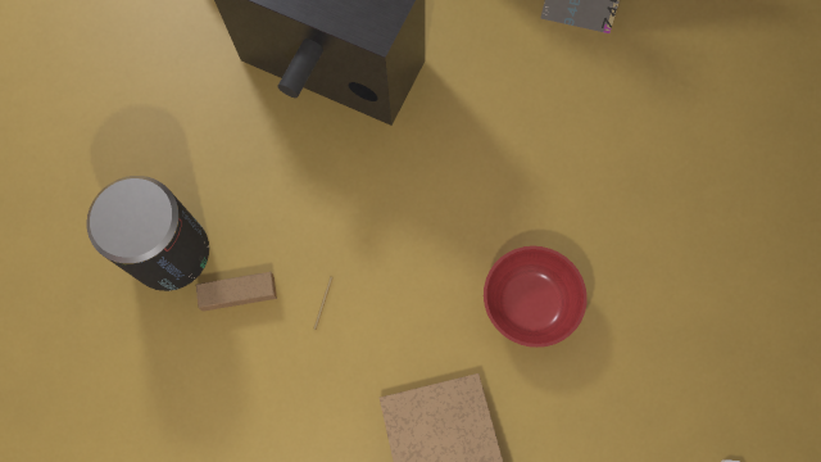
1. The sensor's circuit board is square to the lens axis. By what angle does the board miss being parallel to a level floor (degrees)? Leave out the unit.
16
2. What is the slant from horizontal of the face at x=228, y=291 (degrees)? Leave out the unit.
0
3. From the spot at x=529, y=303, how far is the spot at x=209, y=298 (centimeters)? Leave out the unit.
28.4
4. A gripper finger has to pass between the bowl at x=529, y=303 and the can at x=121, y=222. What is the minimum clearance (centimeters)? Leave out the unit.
25.1
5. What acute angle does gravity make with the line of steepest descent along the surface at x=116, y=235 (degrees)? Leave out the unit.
90
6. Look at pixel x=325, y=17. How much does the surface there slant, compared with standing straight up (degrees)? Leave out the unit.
90
